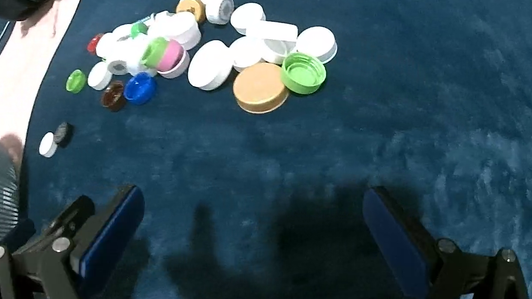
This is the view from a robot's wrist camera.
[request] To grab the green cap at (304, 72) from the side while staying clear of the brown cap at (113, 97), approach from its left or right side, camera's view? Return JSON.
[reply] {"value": "right"}
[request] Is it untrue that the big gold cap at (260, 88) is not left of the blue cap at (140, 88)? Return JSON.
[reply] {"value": "no"}
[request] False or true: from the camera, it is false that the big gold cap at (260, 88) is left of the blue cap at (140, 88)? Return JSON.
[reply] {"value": "true"}
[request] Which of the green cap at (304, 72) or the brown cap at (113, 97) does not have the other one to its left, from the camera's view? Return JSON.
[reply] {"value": "the brown cap"}
